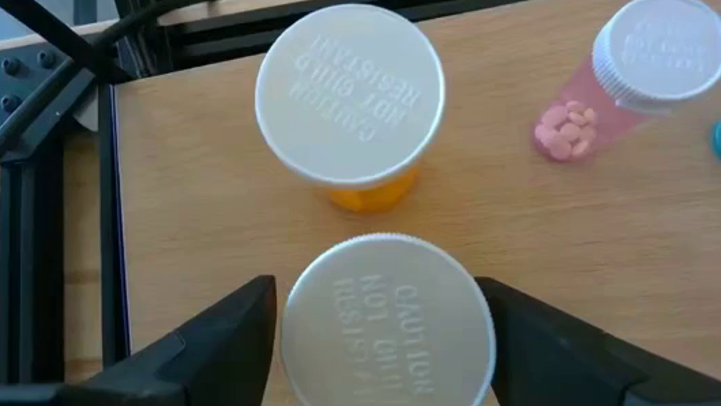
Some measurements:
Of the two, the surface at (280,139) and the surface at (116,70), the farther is the surface at (116,70).
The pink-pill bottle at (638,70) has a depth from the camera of 4.1 inches.
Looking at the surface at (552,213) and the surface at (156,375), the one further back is the surface at (552,213).
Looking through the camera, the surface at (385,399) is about 3.4 inches away.
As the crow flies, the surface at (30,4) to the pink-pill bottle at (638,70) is 6.9 inches.
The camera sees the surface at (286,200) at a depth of 6.6 inches.
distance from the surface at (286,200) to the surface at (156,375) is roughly 4.4 inches
